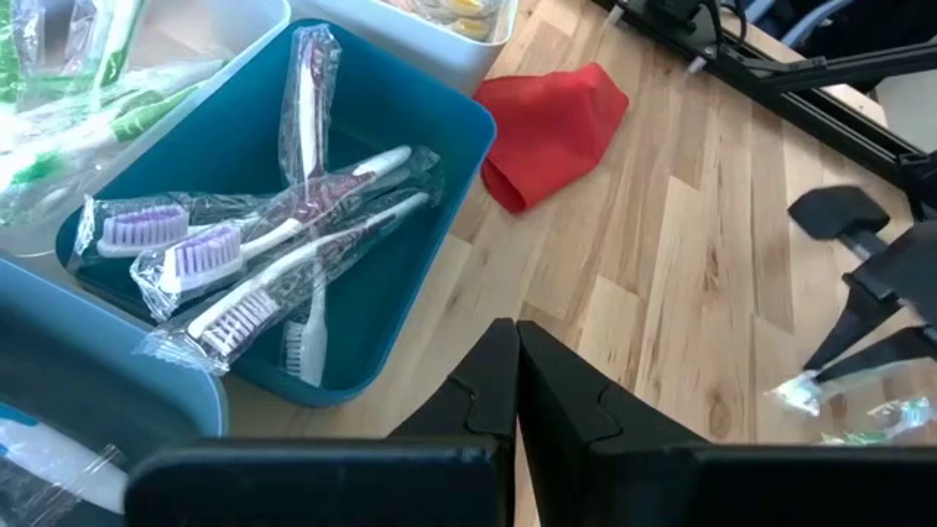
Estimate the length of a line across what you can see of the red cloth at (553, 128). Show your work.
Physical size ≈ 9.0 cm
Edge pixels: (545, 76), (563, 186)
Apparent size = √((563 - 545)² + (186 - 76)²) = 111 px
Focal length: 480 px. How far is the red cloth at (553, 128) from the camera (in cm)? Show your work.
Depth = focal length · physical size / apparent size = 480 · 9.0 / 111 = 38.9 cm
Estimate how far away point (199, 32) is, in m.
0.303
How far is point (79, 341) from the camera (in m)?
0.178
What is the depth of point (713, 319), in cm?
35.7
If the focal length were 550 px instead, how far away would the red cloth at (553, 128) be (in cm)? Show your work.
Depth = focal length · physical size / apparent size = 550 · 9.0 / 111 = 44.6 cm
